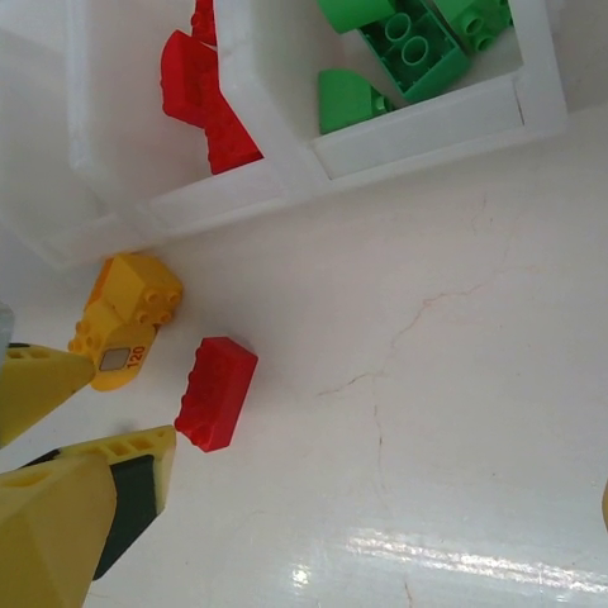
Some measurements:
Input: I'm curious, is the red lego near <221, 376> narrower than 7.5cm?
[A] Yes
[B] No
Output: A
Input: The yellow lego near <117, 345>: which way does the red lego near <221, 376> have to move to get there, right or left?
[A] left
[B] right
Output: A
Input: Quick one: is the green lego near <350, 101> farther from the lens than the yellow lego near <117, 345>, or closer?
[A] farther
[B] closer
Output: B
